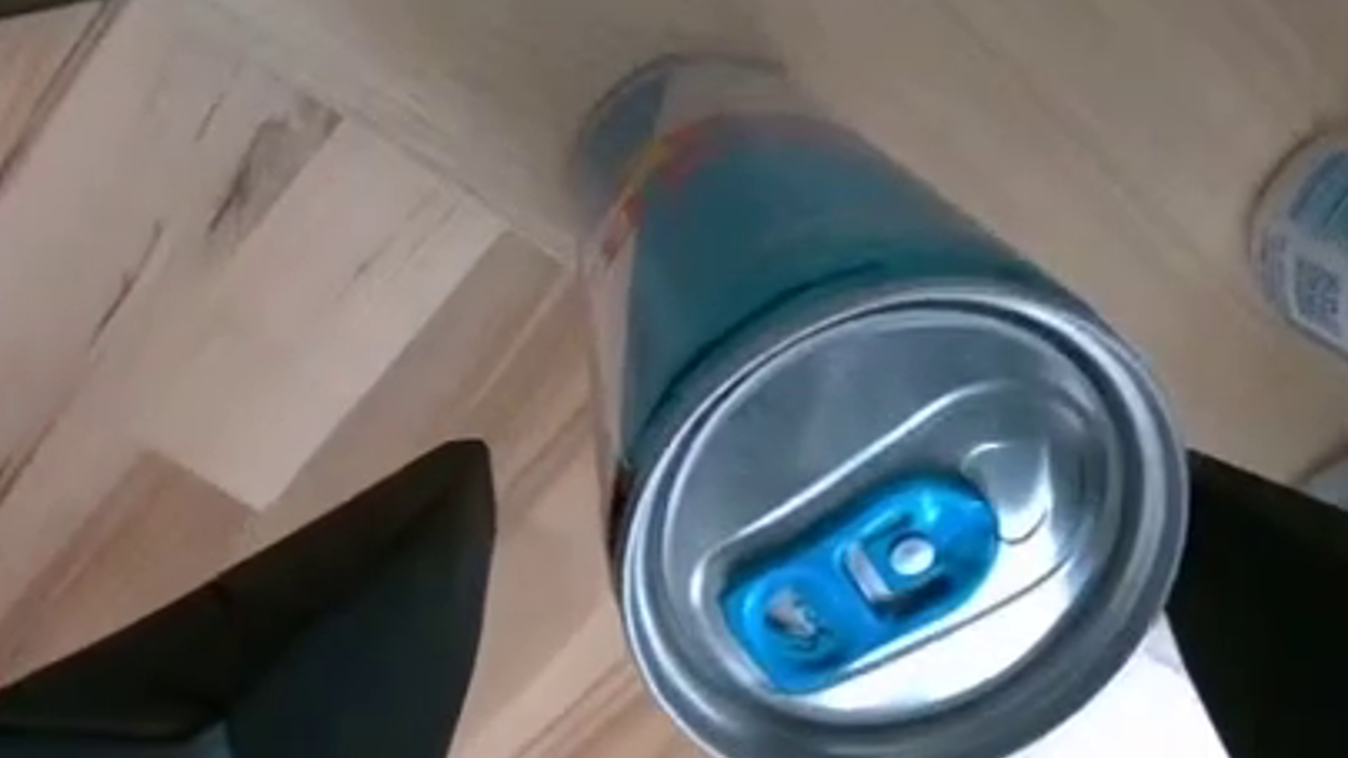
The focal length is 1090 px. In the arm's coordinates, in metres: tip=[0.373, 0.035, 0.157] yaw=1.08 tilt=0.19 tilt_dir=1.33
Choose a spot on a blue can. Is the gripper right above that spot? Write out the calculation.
Blue can: pixel (889, 502)
Going straight down, the gripper lands at: (849, 485)
Offset right in the image ≈ -0.001 m
Offset up in the image ≈ 0.005 m
Image right, in the arm's axes = (cos(yaw), sin(yaw)) = (cos(1.08), sin(1.08)) = (0.471, 0.882)
Image up, in the arm's axes = (-sin(yaw), cos(yaw)) = (-0.882, 0.471)
Move = offset right × image right + offset up × image up = -0.001 × (0.471, 0.882) + 0.005 × (-0.882, 0.471) = (-0.005, 0.001) m
Goal = tip + move = (0.373, 0.035) + (-0.005, 0.001) = (0.368, 0.036) m
Length of the move = √((-0.005)² + 0.001²) = 0.005 m
Lined up (within 0.02 m)? 0.005 < 0.02, so yes
